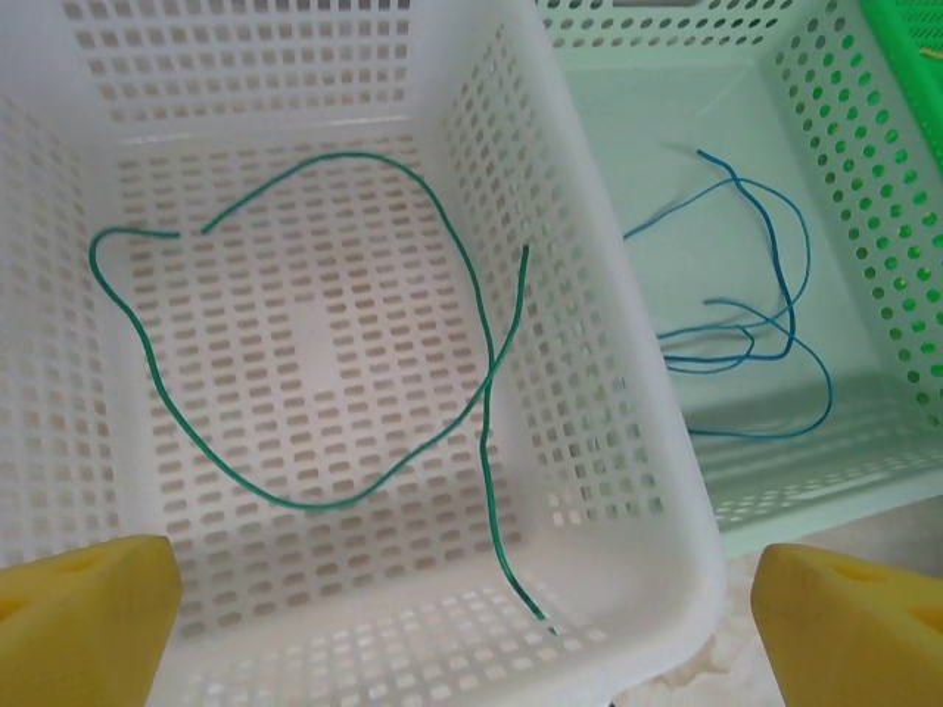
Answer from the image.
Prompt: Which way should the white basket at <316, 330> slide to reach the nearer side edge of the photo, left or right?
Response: left

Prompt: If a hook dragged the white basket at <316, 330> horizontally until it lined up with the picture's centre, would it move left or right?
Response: right

